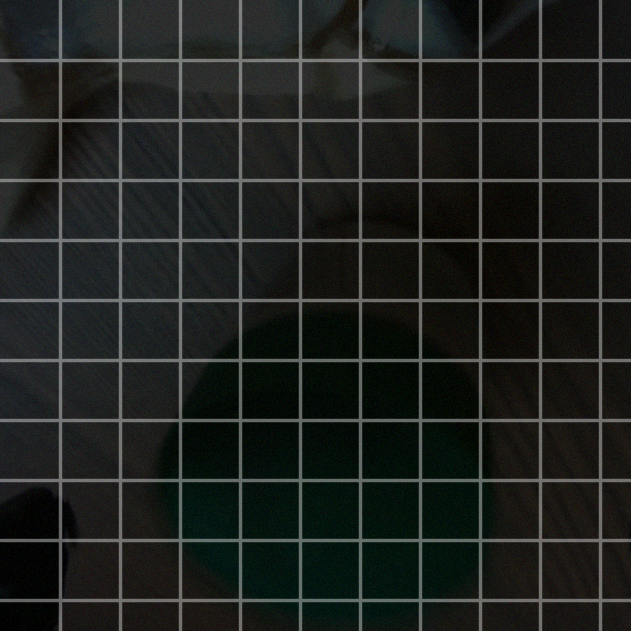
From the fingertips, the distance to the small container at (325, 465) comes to 1.2 centimeters.
